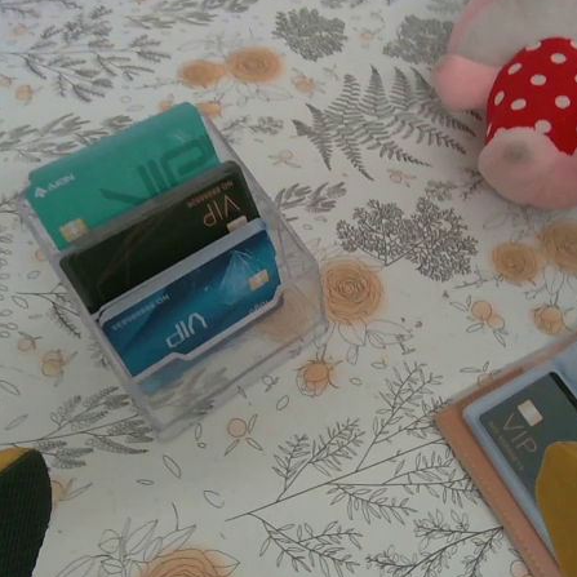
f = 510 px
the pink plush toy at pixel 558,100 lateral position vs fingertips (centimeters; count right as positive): +15.3
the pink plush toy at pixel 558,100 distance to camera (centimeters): 28.7
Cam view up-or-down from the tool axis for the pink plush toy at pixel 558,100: up
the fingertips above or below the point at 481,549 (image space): above
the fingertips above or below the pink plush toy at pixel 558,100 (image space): below
